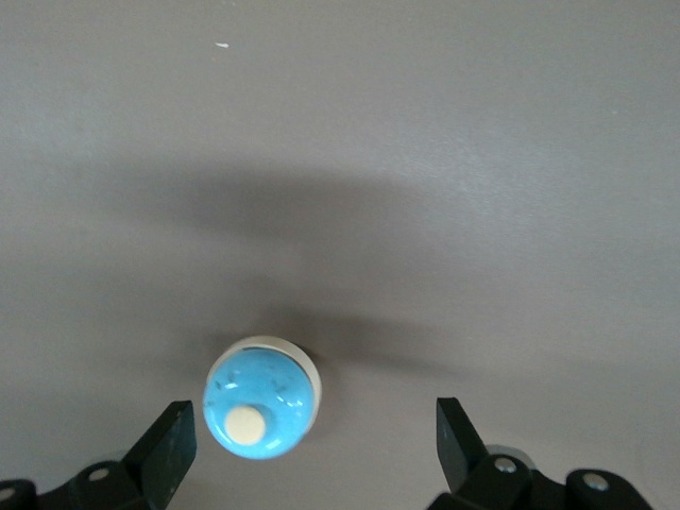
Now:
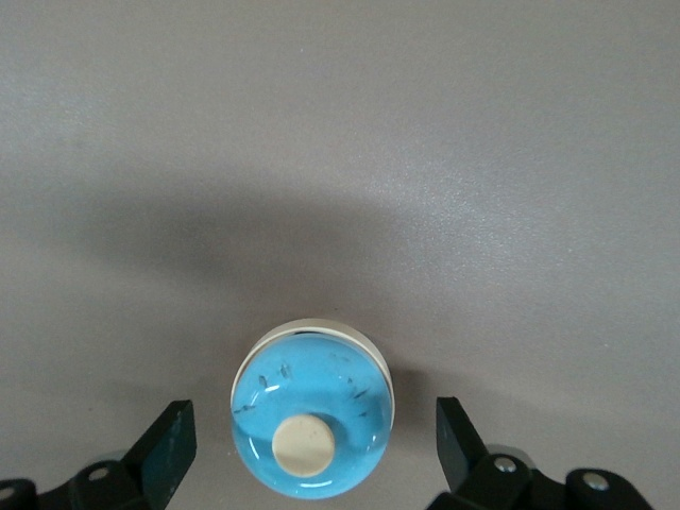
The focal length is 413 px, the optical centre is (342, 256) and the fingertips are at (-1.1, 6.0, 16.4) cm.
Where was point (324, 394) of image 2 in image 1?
[258, 391]
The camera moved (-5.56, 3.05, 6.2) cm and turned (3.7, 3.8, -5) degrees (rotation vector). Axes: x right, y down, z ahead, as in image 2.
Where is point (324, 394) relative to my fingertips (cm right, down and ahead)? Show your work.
Same point in image 1: (258, 391)
Lens distortion: small
With the camera's turn undone = (258, 391) rotated by (-3.7, -3.8, 5) degrees = (214, 414)
Shift in x = 214 - 324 = -110 px
Pixels from centre = 214 - 342 = -128 px
Depth = (focal length * move right - pixels from centre * move ahead) / shift = (413 * (-5.56) - (-128) * 6.2) / (-110) = (-2296.28 - (-793.6)) / (-110) = -1502.68 / (-110) = 13.7 cm
Right of the camera = (x - centre x) * depth / focal length = (324 - 342) * 13.7 / 413 = -0.6 cm
Down from the camera = (y - centre y) * depth / focal length = (394 - 256) * 13.7 / 413 = 4.6 cm
From the fingertips = (right, down, depth) - fingertips = (-0.6, 4.6, 13.7) - (-1.1, 6.0, 16.4) = (0.5, -1.4, -2.7) cm
Would closing now pinch that exact spot? maybe
